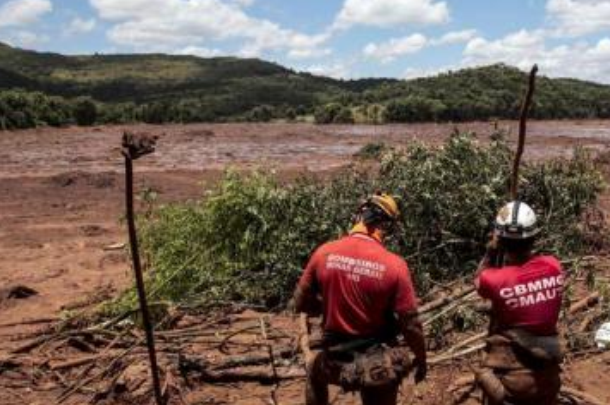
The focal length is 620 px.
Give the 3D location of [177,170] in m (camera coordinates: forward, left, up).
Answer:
(25.59, 4.90, 1.34)

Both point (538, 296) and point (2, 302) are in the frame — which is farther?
point (2, 302)

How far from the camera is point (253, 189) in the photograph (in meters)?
8.18

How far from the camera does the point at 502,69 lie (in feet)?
244

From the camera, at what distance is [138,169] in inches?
1025

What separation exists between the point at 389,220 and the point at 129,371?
352 cm

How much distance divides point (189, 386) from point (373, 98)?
244 feet

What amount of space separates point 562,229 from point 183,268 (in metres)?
5.15

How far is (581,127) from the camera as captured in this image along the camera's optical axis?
1953 inches

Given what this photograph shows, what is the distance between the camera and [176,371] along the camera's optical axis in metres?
6.47

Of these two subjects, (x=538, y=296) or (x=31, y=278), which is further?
(x=31, y=278)

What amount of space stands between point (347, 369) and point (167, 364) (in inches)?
115

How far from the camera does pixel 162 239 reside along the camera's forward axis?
8392mm

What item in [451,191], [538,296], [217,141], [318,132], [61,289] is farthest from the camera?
[318,132]

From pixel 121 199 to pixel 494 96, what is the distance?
179 ft

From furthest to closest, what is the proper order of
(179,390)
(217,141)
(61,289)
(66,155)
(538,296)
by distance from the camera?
1. (217,141)
2. (66,155)
3. (61,289)
4. (179,390)
5. (538,296)

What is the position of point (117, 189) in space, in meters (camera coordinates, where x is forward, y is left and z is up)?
(20.30, 5.65, 0.47)

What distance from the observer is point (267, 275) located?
8070 millimetres

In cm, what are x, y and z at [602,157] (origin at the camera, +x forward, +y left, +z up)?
(1065, -547, 82)

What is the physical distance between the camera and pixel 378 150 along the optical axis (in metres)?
10.5

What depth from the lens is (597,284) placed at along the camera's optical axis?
23.8ft

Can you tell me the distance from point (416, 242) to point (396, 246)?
12.3 inches

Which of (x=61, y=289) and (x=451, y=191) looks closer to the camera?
(x=451, y=191)
